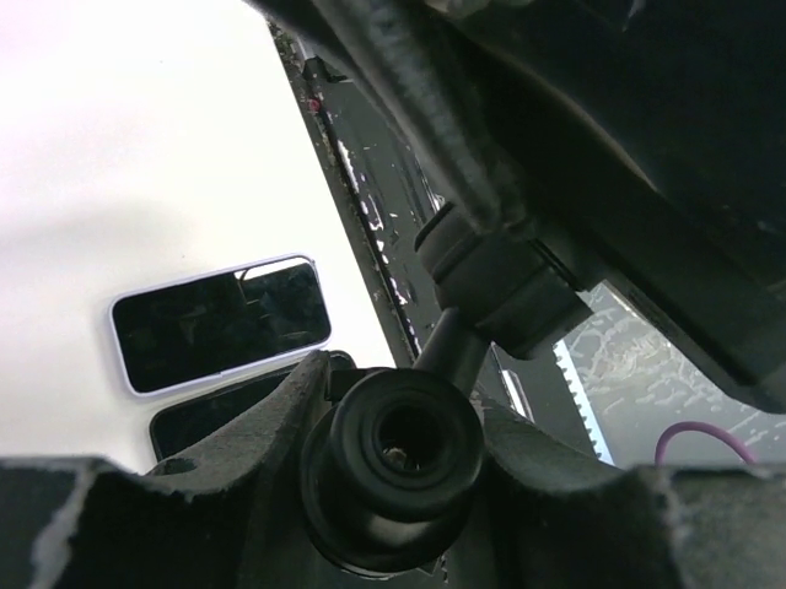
Please work out how wide the phone seen at 230,319 is. In cm, please. Answer in a sentence.

The true width of the phone seen at 230,319 is 7.3 centimetres.

I'd like the real length of the phone seen at 230,319, please. In cm, please. Answer in a sentence.

At its longest, the phone seen at 230,319 measures roughly 14.6 centimetres.

